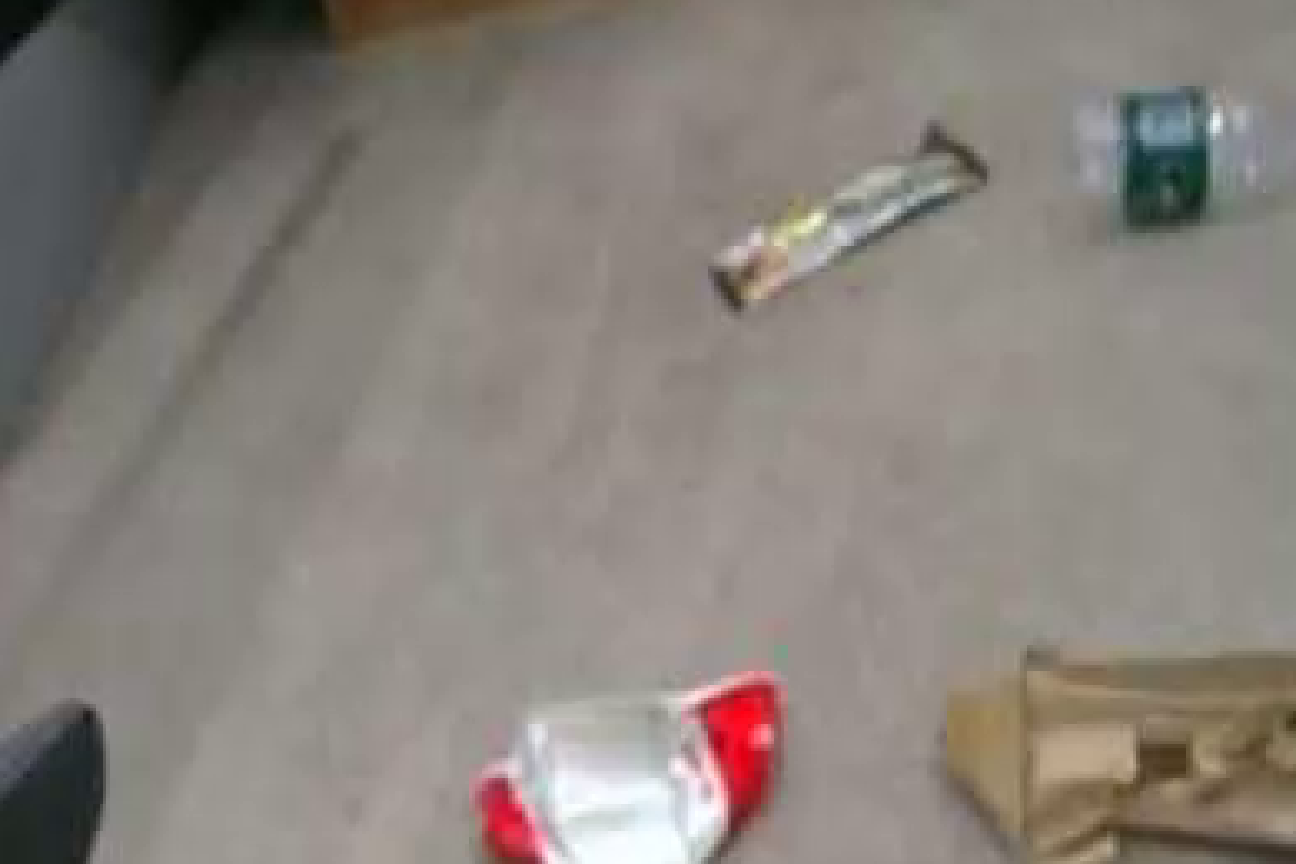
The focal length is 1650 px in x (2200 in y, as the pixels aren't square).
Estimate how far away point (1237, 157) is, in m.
1.071
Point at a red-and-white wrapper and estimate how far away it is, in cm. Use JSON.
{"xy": [629, 799], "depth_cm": 80.2}
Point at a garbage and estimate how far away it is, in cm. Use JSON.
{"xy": [746, 689], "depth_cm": 83.6}
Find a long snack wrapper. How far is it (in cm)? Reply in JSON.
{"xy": [845, 217], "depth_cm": 119.8}
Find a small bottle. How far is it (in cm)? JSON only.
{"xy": [1201, 154], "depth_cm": 105.6}
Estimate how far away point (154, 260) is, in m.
1.514
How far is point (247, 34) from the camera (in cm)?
189.6
